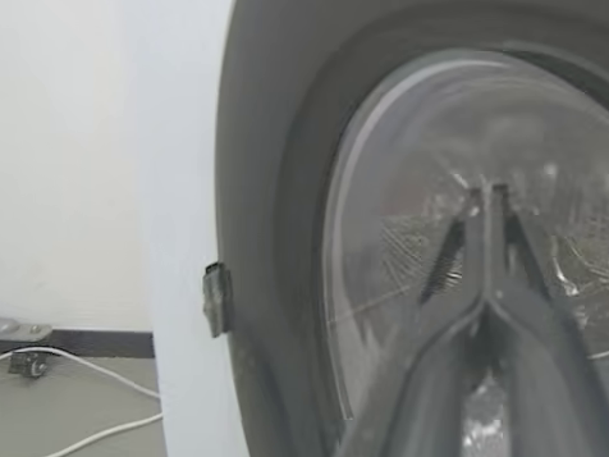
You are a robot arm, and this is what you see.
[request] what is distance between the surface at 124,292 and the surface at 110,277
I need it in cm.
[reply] 4
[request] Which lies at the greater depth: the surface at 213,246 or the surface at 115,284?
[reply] surface at 115,284
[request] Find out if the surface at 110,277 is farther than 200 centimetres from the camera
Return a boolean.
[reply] false
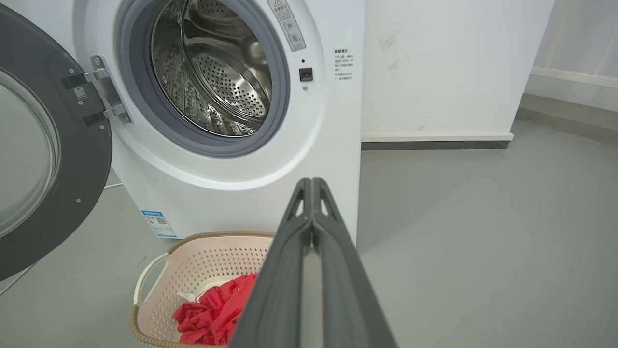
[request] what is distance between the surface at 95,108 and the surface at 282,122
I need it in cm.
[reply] 37
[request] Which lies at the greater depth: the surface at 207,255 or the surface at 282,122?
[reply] surface at 207,255
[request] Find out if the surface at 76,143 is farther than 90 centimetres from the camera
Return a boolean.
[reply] false
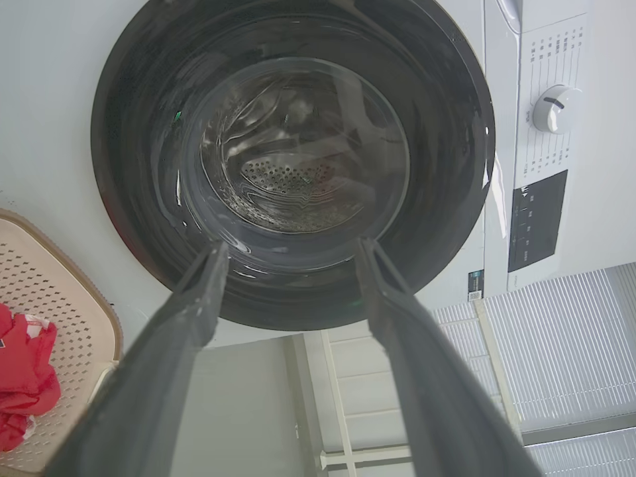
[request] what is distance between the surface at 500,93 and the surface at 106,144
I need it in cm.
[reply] 48
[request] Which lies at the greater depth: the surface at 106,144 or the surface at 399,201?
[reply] surface at 399,201
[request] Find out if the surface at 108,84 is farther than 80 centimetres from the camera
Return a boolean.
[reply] false
